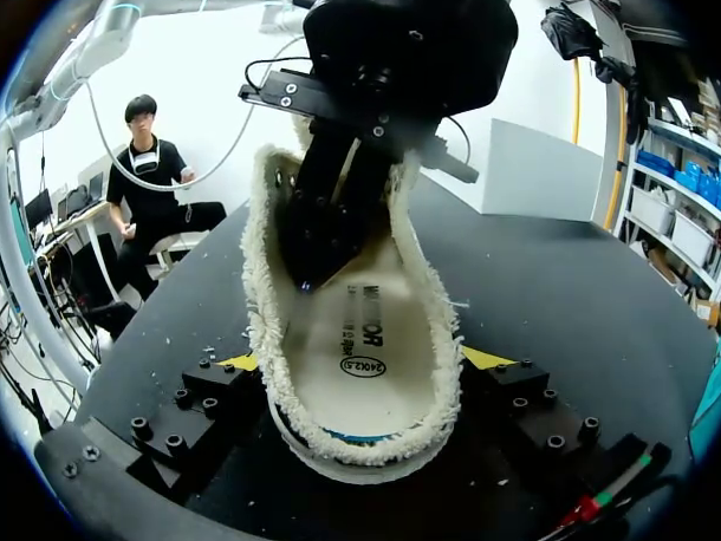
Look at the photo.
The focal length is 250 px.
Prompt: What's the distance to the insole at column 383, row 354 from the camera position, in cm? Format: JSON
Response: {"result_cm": 10.0}

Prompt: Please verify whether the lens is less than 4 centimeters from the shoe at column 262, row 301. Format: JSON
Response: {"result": false}

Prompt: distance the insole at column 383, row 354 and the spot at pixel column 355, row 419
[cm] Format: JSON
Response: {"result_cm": 3.4}

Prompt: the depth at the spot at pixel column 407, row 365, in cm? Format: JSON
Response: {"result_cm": 9.3}

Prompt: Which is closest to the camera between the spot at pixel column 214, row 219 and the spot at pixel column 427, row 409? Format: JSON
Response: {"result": "spot at pixel column 427, row 409"}

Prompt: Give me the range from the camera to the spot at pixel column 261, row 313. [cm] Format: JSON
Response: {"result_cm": 8.6}

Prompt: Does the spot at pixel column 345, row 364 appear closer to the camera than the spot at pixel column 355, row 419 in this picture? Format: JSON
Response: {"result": false}

